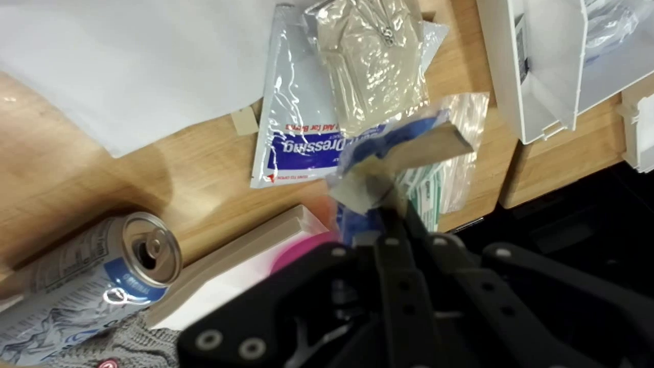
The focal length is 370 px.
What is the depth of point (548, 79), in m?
0.268
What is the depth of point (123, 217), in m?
0.247
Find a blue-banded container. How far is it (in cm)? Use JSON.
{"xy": [108, 274], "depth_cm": 22.6}
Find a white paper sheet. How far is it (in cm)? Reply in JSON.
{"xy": [146, 67], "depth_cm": 18.5}
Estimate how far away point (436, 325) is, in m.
0.081
